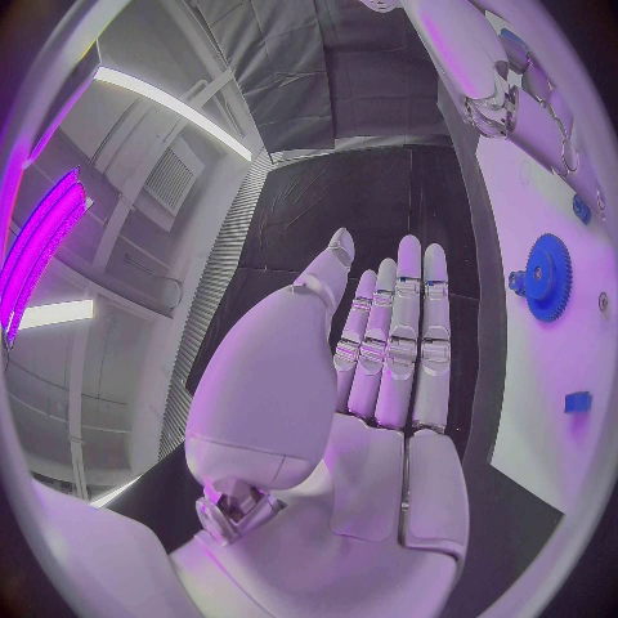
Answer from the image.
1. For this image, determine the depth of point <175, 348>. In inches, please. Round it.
It's about 51 in away.
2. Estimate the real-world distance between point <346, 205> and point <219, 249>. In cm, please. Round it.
~113 cm
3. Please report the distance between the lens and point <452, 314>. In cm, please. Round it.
Somewhere near 54 cm.
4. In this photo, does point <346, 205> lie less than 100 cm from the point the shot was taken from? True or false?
true
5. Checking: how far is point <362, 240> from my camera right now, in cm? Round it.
The camera is 76 cm from point <362, 240>.
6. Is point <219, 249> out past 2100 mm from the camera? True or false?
false
